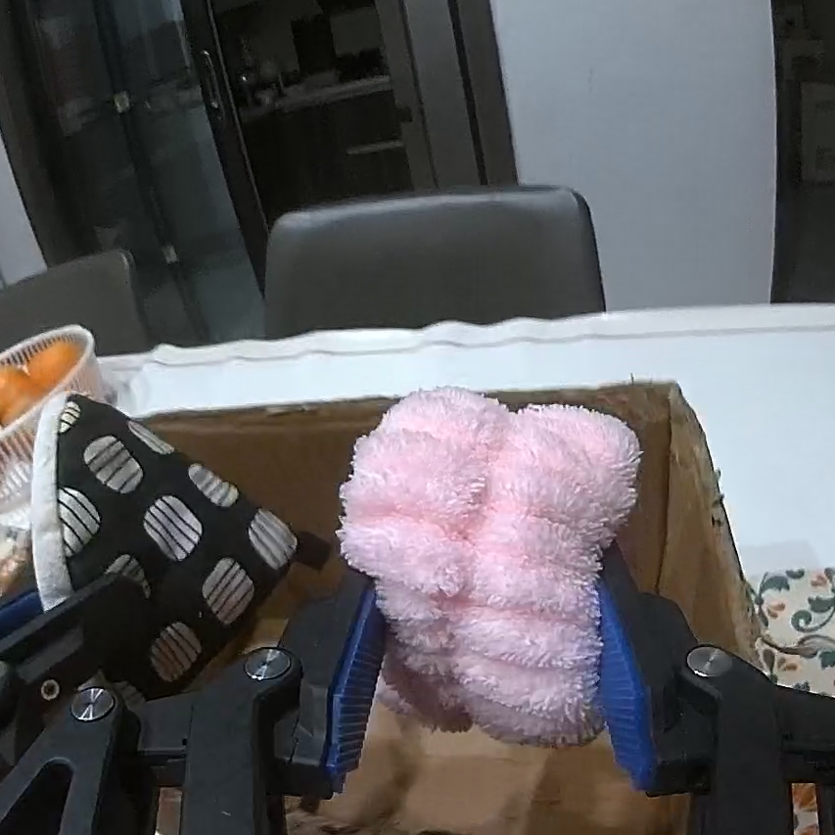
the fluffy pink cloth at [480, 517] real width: 4.7 cm
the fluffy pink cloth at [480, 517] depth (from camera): 10.7 cm
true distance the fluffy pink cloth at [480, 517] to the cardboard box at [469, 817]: 18.2 cm
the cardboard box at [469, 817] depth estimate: 20.5 cm
